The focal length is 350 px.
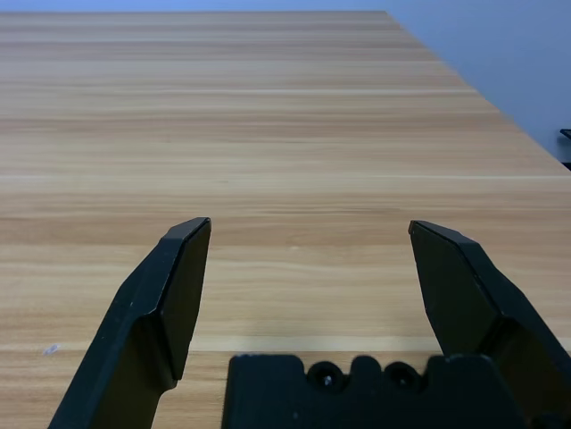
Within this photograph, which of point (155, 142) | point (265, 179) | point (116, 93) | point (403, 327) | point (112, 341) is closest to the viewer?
point (112, 341)

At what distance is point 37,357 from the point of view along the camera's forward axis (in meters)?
0.186

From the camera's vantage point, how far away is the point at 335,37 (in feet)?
1.907

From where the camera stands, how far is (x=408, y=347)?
0.188m

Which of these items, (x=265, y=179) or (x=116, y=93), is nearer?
(x=265, y=179)

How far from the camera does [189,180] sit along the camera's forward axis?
310mm

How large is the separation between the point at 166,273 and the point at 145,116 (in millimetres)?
361

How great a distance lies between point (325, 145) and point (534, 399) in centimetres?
28.8

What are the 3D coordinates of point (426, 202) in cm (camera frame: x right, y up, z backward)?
(11.5, 0.9, -27.6)

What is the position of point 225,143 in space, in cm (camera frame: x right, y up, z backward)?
(-5.6, 7.2, -35.7)

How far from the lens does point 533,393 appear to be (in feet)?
0.233

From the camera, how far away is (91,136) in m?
0.383

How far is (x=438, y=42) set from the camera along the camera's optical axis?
2.241ft

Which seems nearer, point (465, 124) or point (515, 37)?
point (465, 124)

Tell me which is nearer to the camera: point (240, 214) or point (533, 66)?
point (240, 214)

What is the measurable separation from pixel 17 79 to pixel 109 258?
42.5 cm

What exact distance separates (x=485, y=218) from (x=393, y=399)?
25.5cm

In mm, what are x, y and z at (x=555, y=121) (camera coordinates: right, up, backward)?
(594, 201, -749)

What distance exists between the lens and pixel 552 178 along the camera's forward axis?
0.302 metres

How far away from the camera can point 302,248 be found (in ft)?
0.793

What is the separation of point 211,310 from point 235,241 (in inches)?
2.19

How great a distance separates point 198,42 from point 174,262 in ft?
1.891

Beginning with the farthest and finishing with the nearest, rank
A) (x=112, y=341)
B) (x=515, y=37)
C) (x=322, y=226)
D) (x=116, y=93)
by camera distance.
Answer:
(x=515, y=37), (x=116, y=93), (x=322, y=226), (x=112, y=341)
